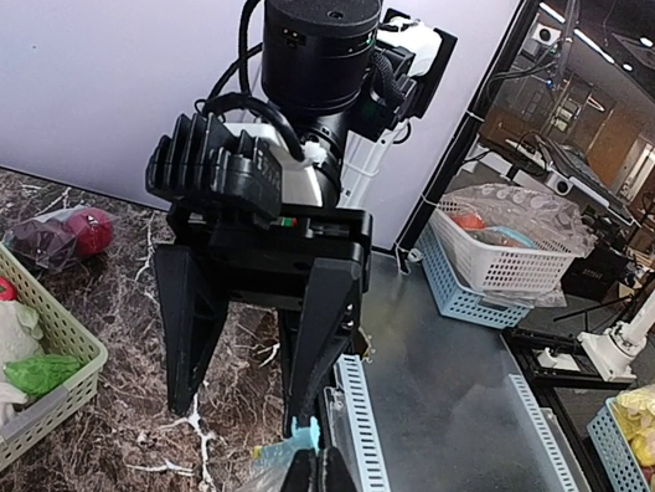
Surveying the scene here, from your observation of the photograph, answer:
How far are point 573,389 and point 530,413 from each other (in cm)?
20.5

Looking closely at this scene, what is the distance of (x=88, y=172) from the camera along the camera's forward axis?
2.459 ft

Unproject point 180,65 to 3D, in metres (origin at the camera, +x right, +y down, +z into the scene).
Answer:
(-0.255, -0.316, 0.668)

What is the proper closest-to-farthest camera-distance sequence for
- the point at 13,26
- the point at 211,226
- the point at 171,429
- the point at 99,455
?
1. the point at 211,226
2. the point at 99,455
3. the point at 171,429
4. the point at 13,26

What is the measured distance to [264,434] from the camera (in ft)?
1.534

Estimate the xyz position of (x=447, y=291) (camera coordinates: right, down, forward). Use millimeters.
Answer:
(239, 90, 826)

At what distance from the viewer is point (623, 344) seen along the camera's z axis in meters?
0.844

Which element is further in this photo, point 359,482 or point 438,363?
point 438,363

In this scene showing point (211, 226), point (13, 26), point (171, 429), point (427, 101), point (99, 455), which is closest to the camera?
point (211, 226)

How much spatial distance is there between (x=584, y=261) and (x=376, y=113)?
3.757m

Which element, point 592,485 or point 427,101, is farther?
point 592,485

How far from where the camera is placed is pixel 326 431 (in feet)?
1.647

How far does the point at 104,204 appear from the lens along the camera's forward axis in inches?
27.15

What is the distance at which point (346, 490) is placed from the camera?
2.85 inches

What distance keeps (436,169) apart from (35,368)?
2.550 ft

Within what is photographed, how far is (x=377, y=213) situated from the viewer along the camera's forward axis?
0.900m

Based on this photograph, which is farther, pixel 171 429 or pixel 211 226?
pixel 171 429

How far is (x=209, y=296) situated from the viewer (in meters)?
0.214

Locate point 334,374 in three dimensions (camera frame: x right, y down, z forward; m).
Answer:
(0.011, 0.183, 0.589)

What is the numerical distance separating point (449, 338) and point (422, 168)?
1.127ft

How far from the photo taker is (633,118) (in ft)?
11.593

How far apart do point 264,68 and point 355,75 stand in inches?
1.86

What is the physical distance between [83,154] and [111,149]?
6.2 cm
